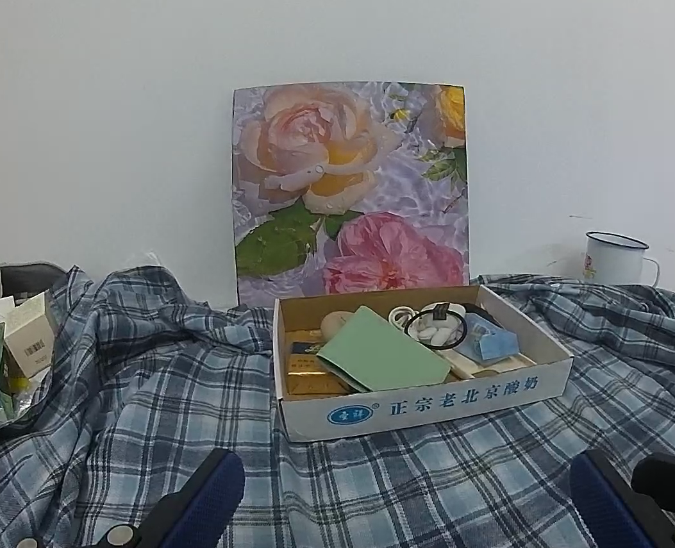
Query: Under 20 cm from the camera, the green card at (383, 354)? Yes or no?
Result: No
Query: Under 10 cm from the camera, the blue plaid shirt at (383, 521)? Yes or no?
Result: No
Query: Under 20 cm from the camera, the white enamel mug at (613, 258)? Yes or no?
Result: No
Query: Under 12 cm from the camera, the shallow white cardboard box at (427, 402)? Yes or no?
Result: No
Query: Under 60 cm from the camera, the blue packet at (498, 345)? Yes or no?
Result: Yes
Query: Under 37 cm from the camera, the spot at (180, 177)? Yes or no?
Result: No
